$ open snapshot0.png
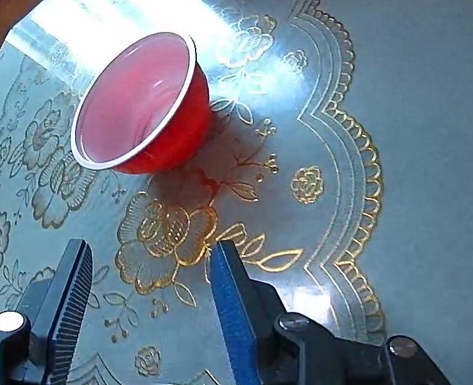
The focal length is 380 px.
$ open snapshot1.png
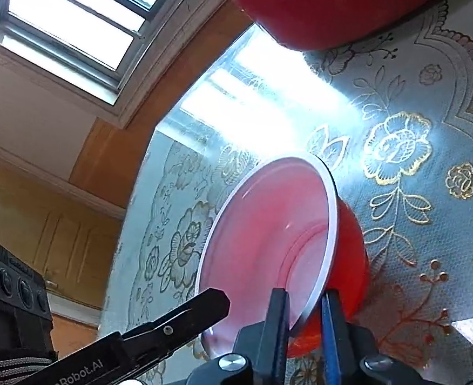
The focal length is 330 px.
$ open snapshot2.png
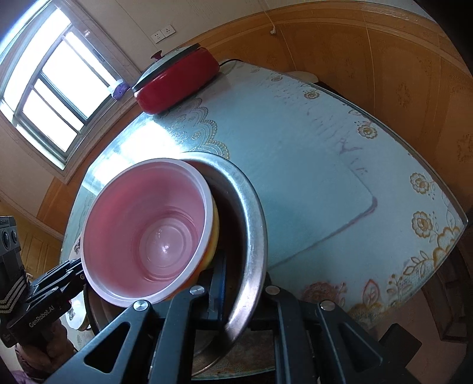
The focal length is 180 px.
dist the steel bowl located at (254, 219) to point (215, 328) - 6 cm
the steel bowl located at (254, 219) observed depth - 9 cm
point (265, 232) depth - 9 cm
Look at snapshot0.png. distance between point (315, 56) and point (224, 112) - 8 cm
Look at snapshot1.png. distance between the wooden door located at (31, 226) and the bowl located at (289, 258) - 281 cm
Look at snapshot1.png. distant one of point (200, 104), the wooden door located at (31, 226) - The wooden door located at (31, 226)
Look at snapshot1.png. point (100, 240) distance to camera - 271 cm
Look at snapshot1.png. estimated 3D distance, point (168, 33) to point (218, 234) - 138 cm
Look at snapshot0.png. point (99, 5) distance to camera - 50 cm
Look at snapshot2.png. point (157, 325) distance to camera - 6 cm
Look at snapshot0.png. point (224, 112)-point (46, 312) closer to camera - Point (46, 312)
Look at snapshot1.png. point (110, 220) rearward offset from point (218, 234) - 261 cm
